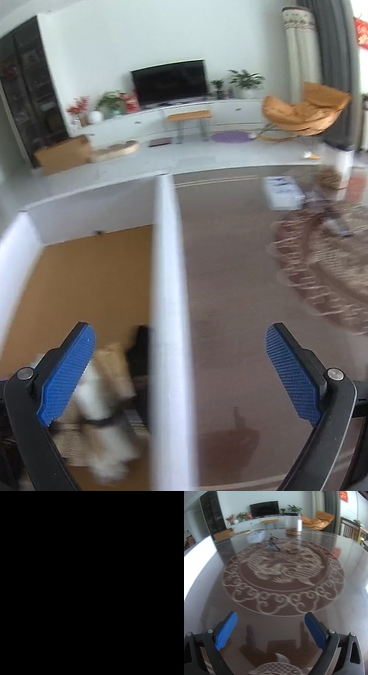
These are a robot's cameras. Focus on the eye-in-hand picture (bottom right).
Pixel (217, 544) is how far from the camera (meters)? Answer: roughly 0.452m
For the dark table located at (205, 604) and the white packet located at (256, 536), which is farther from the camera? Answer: the white packet
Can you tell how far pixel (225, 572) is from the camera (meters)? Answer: roughly 0.221m
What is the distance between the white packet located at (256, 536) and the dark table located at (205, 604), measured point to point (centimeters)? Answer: roughly 30.4cm
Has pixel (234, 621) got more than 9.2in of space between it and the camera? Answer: nope
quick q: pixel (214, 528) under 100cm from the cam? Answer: nope
